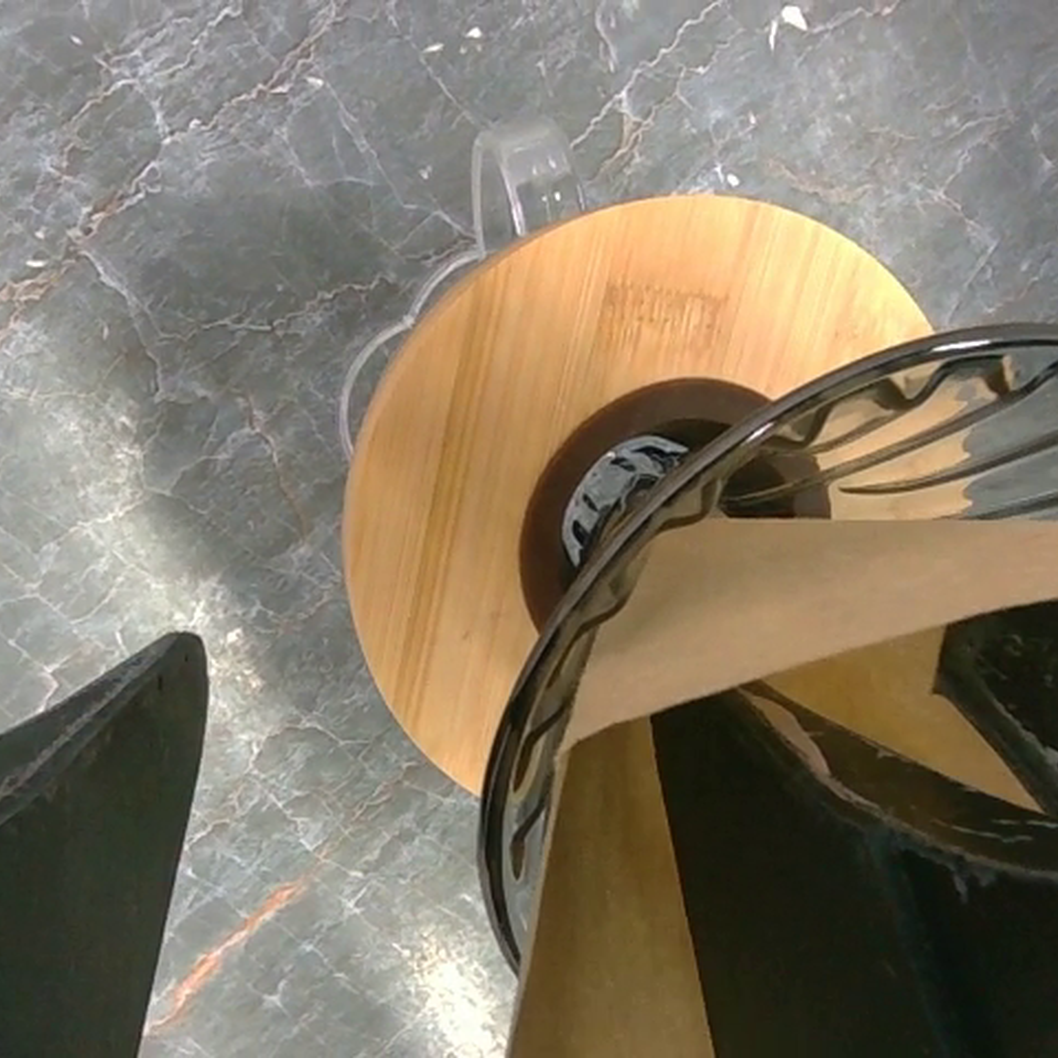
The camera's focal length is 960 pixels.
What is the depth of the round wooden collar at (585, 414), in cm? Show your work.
True span ≈ 10.3 cm
Edge pixels: (362, 641), (788, 210)
Span in the image = √((788 - 362)² + (641 - 210)²) = 606 px
Distance = focal length × true span / span in the image = 960 × 10.3 / 606 = 16.3 cm
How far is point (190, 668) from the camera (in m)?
0.138
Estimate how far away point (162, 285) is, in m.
0.233
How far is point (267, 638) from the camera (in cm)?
26.2
